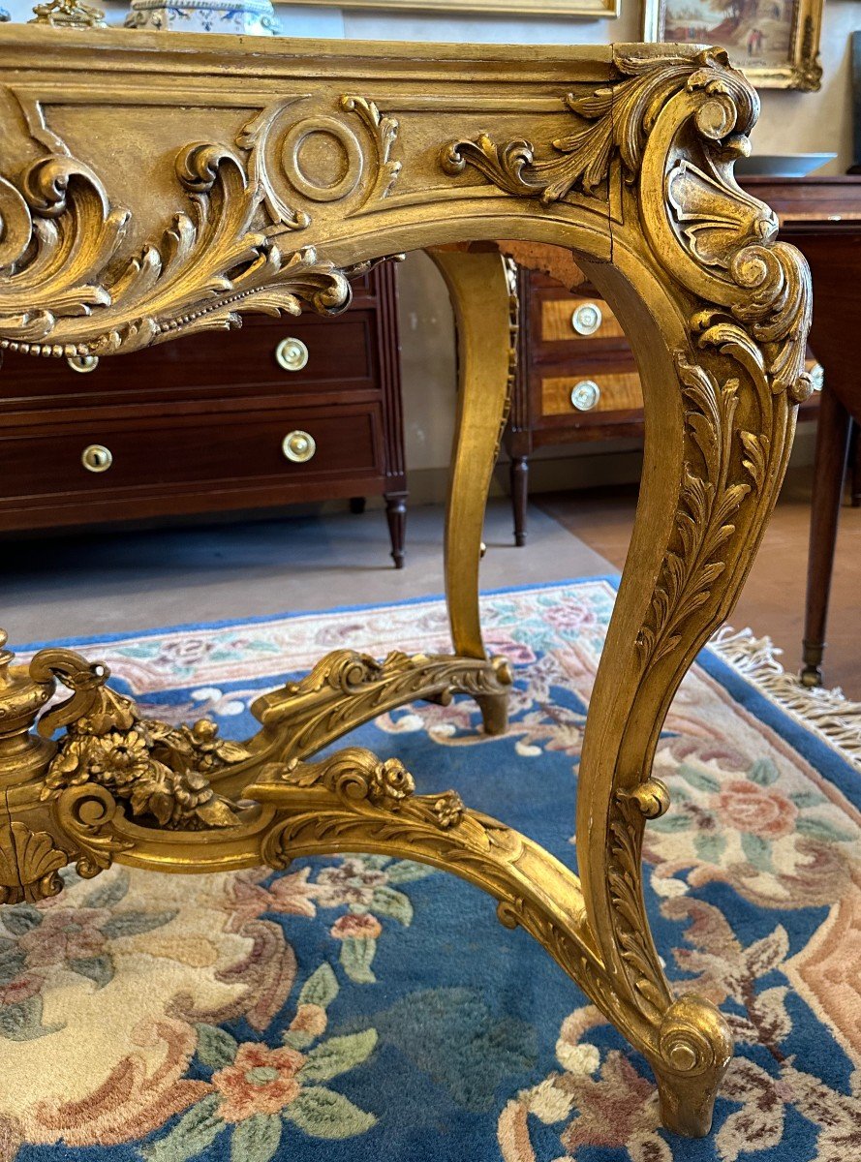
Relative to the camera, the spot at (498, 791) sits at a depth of 151 cm.
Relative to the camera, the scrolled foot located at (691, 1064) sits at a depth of 101 cm.
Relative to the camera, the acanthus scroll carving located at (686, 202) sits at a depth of 88 cm.
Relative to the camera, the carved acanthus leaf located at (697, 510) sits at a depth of 93 cm.
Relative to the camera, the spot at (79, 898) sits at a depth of 134 cm.
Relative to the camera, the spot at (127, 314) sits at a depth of 82 cm.
